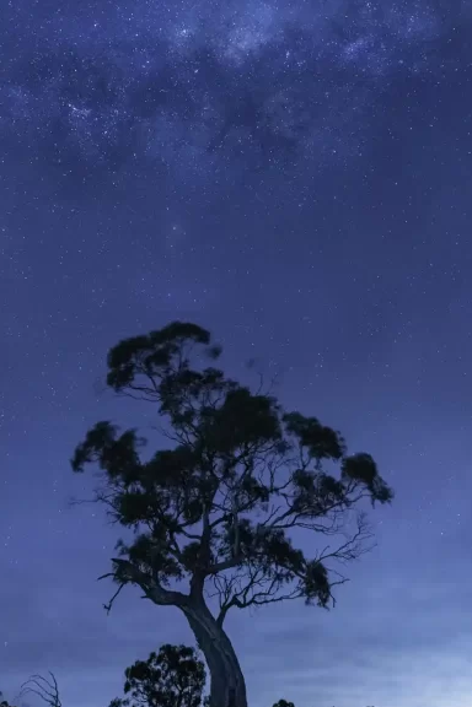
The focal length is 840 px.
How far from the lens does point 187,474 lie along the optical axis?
28024 millimetres

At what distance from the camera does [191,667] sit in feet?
114

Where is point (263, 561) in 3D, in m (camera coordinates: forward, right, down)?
(27.23, 0.87, 6.73)

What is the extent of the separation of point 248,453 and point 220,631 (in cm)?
589

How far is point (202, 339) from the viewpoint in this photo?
30.5 meters

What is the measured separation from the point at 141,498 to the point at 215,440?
121 inches

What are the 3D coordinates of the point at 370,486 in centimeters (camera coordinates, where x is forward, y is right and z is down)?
(2904, 457, 460)

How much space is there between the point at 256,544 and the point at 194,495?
254 centimetres

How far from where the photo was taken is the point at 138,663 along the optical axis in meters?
34.8

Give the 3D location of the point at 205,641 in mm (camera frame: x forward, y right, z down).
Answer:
(25023, -901, 8533)

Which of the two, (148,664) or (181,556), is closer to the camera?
(181,556)

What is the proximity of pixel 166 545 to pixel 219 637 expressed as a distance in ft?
11.7

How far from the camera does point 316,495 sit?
28293mm

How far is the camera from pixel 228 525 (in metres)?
27.6

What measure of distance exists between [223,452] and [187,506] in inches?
83.7

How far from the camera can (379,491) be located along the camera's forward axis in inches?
1144

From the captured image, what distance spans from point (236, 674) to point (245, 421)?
789cm

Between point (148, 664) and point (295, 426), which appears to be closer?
point (295, 426)

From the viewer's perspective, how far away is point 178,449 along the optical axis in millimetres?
28111

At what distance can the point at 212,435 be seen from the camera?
28.2 meters
